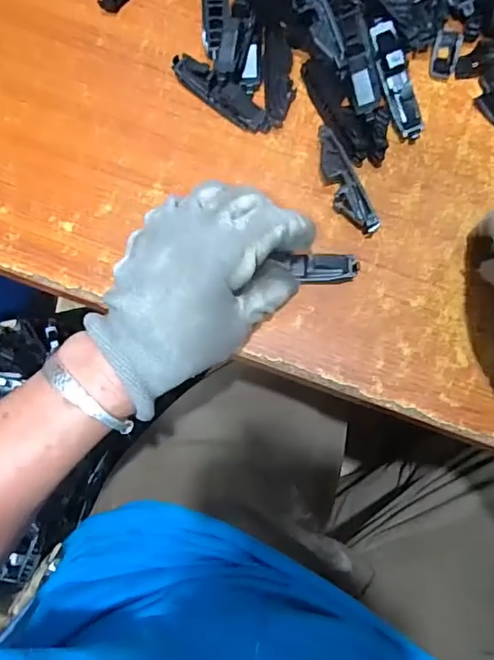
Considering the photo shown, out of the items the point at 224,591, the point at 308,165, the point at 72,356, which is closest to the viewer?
the point at 72,356

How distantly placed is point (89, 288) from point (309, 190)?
6.57 inches

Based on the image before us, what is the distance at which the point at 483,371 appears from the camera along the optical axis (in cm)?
32.9

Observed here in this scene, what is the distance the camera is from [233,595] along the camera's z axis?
0.320 m

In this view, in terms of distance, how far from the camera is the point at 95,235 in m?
0.347

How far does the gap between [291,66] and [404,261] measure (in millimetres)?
166

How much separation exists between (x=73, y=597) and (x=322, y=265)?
285 millimetres

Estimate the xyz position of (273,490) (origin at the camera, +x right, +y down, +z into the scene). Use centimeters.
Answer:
(2.2, 13.0, 40.0)

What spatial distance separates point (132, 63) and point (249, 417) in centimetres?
28.1

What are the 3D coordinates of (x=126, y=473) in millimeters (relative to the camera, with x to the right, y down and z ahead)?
(-105, 125, 433)

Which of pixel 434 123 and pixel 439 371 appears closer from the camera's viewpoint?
pixel 439 371

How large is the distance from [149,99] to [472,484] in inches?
16.90

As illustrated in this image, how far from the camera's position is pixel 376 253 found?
1.138ft

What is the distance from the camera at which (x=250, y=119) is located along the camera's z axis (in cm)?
35.7

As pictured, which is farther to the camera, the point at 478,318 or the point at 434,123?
the point at 434,123

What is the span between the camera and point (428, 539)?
426 millimetres

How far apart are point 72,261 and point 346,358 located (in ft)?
0.641

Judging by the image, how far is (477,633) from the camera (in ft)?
1.246

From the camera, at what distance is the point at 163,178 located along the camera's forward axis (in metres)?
0.360

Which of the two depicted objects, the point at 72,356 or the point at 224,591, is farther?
the point at 224,591

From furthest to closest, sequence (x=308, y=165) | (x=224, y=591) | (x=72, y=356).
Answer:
(x=308, y=165), (x=224, y=591), (x=72, y=356)

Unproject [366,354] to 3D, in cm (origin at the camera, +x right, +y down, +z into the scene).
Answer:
(7.9, 1.6, 32.9)

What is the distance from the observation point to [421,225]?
1.151 feet
